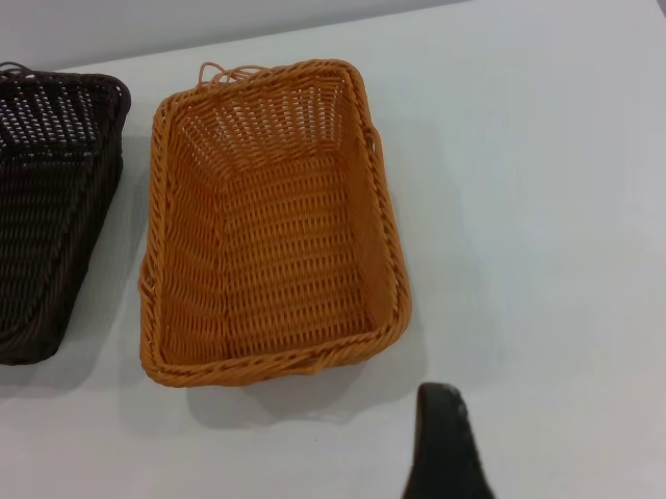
depth of pixel 195,31 (metres):
0.736
deeper of pixel 74,147 and pixel 418,245:
pixel 74,147
range pixel 209,367 to the brown basket seen at 272,230 (metres):
0.172
lens-to-pixel 209,367 distance (metres):
0.432
measured depth of pixel 654,281 (metres):
0.496
pixel 264,332 distance from lens (metres):
0.516
lens-to-black basket seen at 52,199 distance (metres):
0.633
